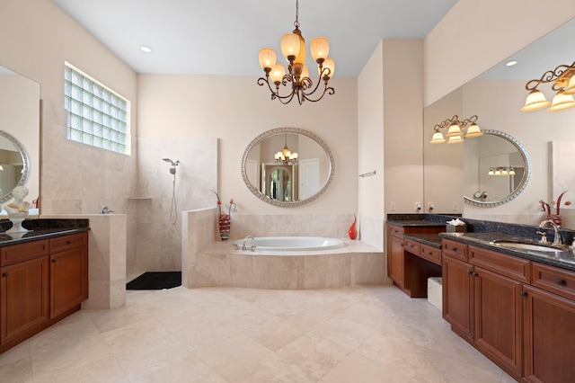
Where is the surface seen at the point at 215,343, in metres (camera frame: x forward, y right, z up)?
(2.03, -0.58, -1.22)

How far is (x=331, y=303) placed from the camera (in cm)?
280

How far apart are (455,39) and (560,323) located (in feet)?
9.36

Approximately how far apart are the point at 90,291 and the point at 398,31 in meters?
4.70

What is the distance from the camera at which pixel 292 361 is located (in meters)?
1.80

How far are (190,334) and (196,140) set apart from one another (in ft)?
9.95

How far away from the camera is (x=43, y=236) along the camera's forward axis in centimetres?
218

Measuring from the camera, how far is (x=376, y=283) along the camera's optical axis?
3393 millimetres

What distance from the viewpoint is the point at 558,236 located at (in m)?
1.74

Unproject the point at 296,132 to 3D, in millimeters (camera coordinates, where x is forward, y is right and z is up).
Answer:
(4355, 162, 1012)

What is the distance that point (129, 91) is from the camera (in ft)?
13.5

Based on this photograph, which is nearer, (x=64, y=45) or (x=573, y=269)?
(x=573, y=269)

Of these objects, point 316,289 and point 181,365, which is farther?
point 316,289

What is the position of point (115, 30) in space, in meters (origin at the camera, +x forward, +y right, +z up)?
(3.17, -2.15, 2.02)

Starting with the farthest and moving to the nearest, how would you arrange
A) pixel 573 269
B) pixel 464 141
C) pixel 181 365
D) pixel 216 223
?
pixel 216 223 > pixel 464 141 > pixel 181 365 > pixel 573 269

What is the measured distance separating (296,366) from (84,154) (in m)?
3.44

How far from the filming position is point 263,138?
171 inches

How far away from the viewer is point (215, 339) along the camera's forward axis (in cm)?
210

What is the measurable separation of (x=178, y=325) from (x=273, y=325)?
0.88 m

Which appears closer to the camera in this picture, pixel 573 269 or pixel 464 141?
pixel 573 269

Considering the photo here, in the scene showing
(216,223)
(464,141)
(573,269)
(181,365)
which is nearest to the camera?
(573,269)

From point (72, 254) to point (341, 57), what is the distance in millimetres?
4136

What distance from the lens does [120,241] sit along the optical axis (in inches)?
110
